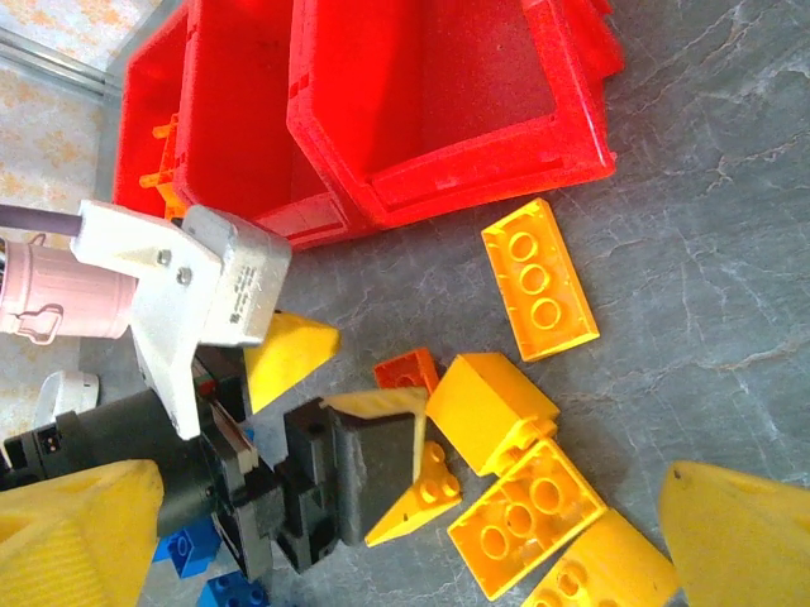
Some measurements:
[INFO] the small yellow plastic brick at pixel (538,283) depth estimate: 0.21 m.
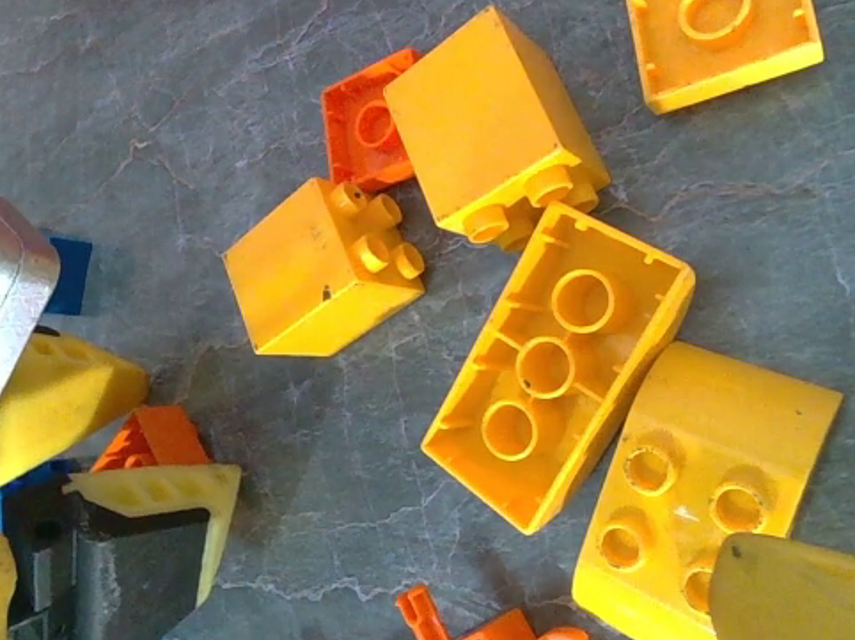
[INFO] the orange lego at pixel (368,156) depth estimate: 0.20 m.
